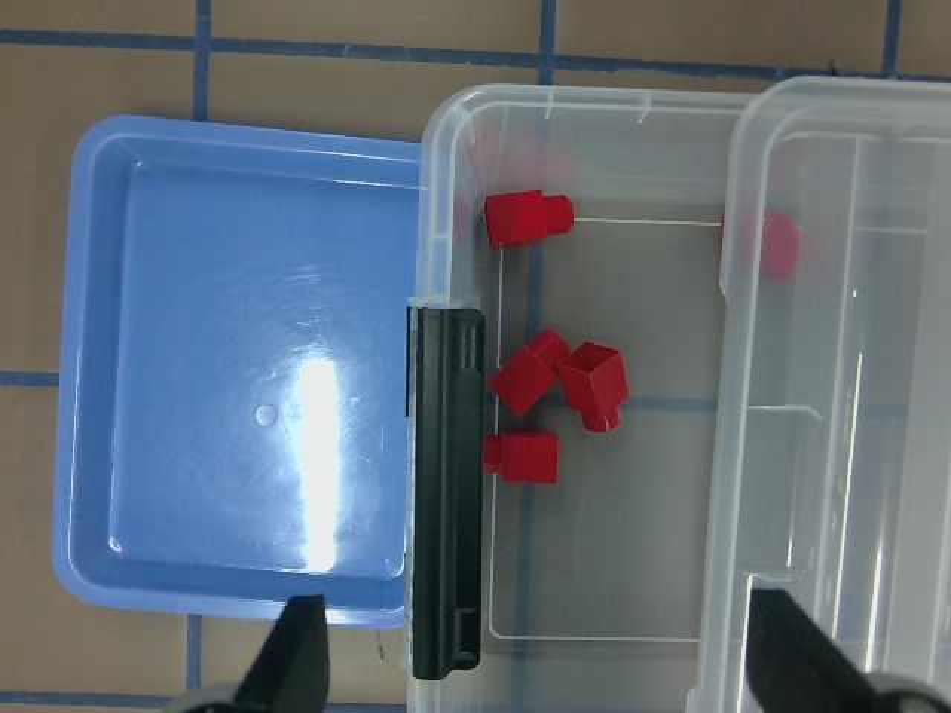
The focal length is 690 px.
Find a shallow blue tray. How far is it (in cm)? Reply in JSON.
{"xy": [232, 453], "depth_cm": 49.4}
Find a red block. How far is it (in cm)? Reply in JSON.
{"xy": [523, 456], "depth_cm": 45.8}
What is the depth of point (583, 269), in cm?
48.8
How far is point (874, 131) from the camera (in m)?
0.336
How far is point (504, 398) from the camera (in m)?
0.456
